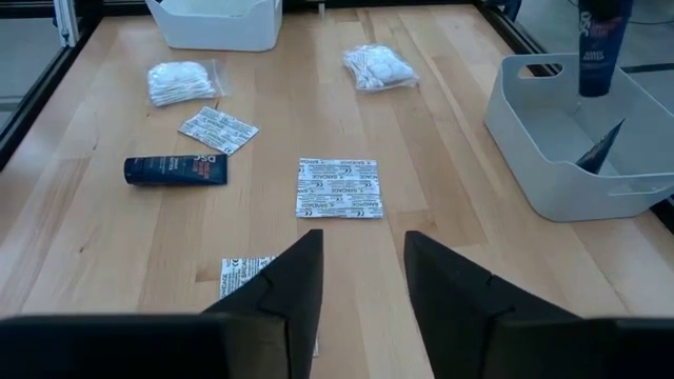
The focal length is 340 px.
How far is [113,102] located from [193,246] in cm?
27.9

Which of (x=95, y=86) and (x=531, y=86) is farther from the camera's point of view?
(x=95, y=86)

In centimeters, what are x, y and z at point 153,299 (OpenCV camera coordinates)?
(-15.7, 9.6, 29.5)

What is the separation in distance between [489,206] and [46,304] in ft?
1.398

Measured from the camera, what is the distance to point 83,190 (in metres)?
0.370

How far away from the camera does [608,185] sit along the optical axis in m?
0.307

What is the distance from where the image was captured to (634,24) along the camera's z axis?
256.8cm

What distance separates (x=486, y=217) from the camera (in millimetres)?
357

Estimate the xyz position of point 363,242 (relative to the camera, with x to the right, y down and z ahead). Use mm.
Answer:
(29, 52, 335)

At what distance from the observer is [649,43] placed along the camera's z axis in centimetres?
237.4

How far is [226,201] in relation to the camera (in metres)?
0.363

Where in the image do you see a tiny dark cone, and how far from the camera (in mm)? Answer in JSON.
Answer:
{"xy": [597, 147], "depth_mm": 299}

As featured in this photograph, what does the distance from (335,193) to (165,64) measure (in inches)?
12.80

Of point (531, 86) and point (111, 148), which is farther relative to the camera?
point (531, 86)

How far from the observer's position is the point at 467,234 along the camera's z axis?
0.343 metres

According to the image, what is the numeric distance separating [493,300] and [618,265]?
359 millimetres

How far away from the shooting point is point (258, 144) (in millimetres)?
419

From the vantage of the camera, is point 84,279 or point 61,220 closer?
point 84,279
